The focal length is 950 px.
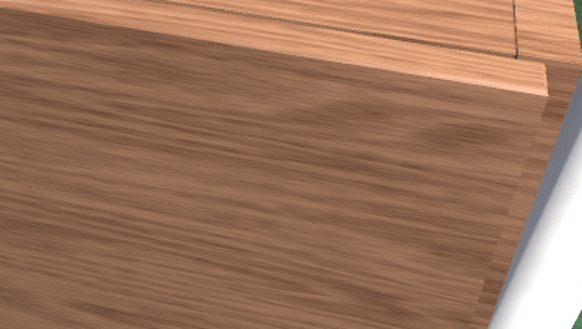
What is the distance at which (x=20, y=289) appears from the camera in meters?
0.323

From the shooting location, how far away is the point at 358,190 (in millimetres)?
271

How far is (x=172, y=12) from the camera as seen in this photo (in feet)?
0.831

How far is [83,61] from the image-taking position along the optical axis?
0.841 feet

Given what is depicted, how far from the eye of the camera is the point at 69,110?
0.268m

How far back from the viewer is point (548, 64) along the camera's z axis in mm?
254

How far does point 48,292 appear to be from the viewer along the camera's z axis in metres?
0.321

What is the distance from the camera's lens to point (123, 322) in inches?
12.78
